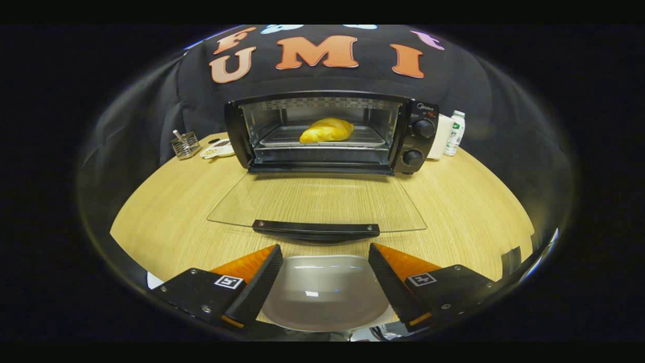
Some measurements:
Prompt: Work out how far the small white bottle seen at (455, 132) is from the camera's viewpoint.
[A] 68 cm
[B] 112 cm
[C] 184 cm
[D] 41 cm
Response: [D]

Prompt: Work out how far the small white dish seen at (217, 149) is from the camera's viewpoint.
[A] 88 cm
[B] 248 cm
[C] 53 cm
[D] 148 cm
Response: [C]

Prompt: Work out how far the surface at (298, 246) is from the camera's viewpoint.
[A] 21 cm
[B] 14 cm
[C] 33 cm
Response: [A]

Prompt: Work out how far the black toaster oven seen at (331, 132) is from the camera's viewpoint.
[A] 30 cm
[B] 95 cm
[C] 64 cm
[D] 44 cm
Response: [A]

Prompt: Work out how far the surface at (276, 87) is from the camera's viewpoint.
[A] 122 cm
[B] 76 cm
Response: [B]

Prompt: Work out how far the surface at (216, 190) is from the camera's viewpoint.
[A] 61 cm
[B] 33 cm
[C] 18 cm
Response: [B]

